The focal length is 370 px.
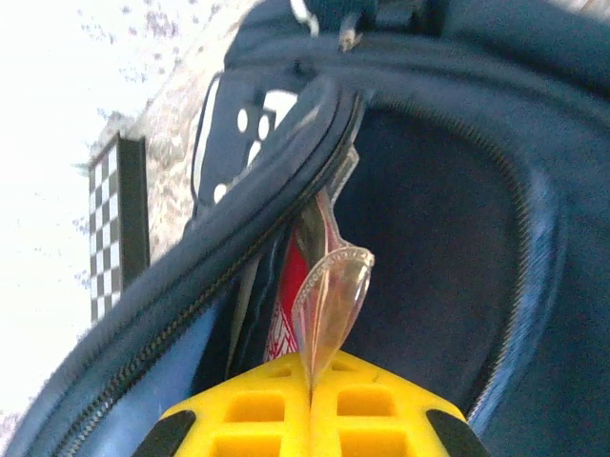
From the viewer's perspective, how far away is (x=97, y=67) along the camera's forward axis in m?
0.55

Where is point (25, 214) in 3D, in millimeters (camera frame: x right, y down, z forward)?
(-542, -26, 709)

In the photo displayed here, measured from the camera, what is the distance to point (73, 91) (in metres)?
0.59

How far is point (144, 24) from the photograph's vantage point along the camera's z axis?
498 mm

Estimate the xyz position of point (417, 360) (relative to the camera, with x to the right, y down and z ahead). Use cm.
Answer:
(3.9, 4.7, 13.1)

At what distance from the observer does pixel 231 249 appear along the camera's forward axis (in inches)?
3.50

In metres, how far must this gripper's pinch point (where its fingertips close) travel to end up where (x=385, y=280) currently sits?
0.06

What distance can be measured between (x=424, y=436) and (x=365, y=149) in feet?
0.40

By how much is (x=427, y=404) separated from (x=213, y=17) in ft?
1.75

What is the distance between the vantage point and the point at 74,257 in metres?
0.74

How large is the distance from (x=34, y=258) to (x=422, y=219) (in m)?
0.80

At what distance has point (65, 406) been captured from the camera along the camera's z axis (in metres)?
0.07

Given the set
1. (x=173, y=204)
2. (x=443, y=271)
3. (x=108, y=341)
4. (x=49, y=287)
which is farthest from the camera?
(x=49, y=287)

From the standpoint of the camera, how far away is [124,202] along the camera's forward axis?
581 millimetres

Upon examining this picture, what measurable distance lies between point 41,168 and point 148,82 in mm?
330

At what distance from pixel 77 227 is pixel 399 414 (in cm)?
84.1

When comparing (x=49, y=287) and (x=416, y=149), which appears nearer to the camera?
(x=416, y=149)

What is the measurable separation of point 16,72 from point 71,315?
433mm

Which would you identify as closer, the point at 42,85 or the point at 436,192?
the point at 436,192

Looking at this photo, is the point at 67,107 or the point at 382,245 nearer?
the point at 382,245

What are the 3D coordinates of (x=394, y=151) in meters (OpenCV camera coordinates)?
(0.034, -0.030, 0.146)

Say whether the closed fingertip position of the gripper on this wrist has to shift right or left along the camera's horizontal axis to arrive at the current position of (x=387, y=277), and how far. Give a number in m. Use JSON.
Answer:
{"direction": "right", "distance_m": 0.030}

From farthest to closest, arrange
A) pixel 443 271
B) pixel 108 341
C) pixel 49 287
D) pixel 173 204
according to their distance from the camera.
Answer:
pixel 49 287, pixel 173 204, pixel 443 271, pixel 108 341

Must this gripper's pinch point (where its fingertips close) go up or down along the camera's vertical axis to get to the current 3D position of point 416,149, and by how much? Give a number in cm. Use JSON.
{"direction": "up", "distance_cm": 6.5}

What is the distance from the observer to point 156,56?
21.81 inches

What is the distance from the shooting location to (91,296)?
2.214 feet

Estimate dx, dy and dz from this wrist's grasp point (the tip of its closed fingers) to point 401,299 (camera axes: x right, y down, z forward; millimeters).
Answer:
(34, -9, 45)
